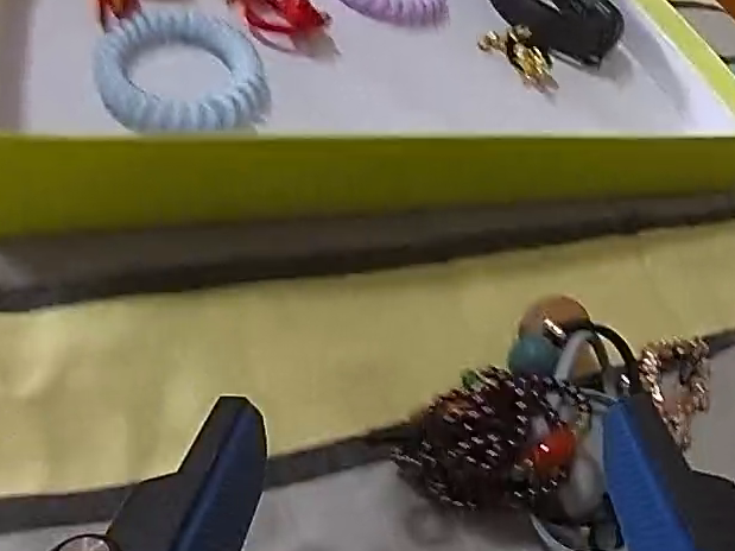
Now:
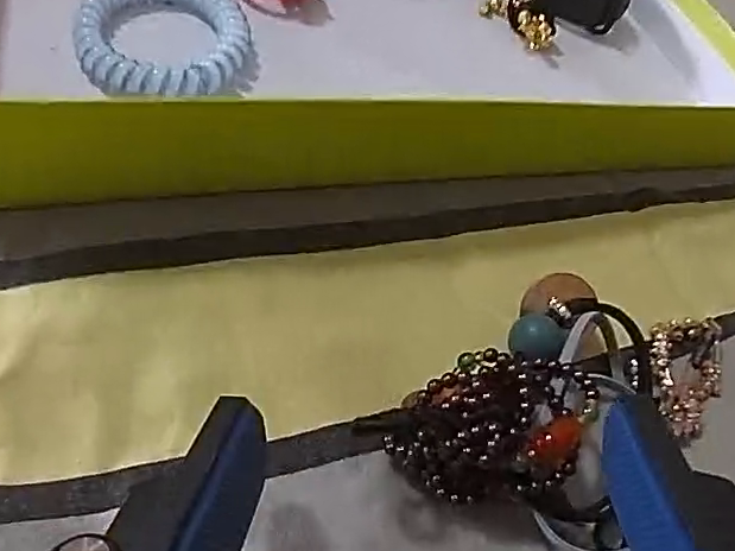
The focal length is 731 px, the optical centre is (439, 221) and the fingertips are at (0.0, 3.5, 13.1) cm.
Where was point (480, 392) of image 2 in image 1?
[482, 406]
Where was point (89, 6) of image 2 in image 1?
[109, 42]
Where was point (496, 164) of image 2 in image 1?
[497, 193]
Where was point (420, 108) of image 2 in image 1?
[426, 145]
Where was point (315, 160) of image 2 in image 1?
[325, 191]
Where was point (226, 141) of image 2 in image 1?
[241, 173]
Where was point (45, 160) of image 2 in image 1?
[72, 190]
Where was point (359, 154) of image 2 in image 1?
[367, 186]
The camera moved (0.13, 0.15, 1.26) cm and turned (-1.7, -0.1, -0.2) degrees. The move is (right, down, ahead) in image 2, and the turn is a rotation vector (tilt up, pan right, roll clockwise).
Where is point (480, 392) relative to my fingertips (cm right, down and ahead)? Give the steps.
Same point in image 1: (482, 406)
Lens distortion: small
Corrected for the turn = (482, 406) rotated by (1.7, 0.1, 0.2) degrees = (482, 383)
Parallax in y = 383 - 392 = -9 px, too small to triangulate
Estimated depth: about 14.5 cm
Right of the camera = (x - centre x) * depth / focal length = (480 - 439) * 14.5 / 731 = 0.8 cm
Down from the camera = (y - centre y) * depth / focal length = (392 - 221) * 14.5 / 731 = 3.4 cm
Offset = (right, down, depth) - fingertips = (0.8, 3.4, 14.5) - (0.0, 3.5, 13.1) = (0.8, -0.1, 1.4) cm
Would closing now pinch that exact spot? maybe
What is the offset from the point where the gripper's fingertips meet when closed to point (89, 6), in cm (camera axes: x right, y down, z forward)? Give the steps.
Same point in image 1: (109, 42)
Lens distortion: too large to triangulate
Estimated depth: about 18.9 cm
Right of the camera: about -10.2 cm
Down from the camera: about -6.3 cm
Offset = (right, down, depth) - fingertips = (-10.2, -6.3, 18.9) - (0.0, 3.5, 13.1) = (-10.2, -9.8, 5.8) cm
Would closing now pinch that exact spot? no
